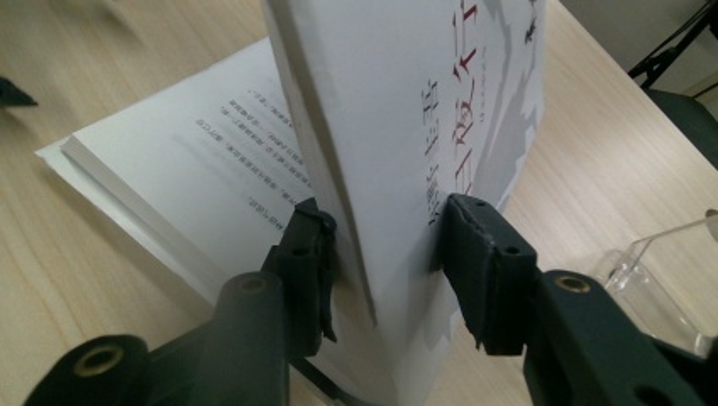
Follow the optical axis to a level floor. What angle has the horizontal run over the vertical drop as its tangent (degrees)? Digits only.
35
